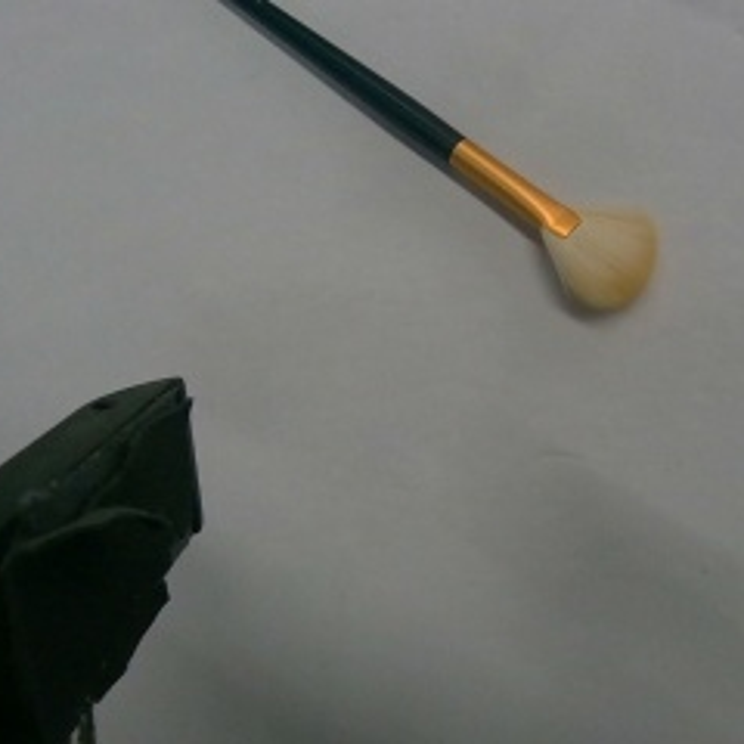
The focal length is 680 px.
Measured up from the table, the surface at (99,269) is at 0.0 cm.
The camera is 14.6 cm above the table.
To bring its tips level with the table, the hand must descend 3.7 cm.
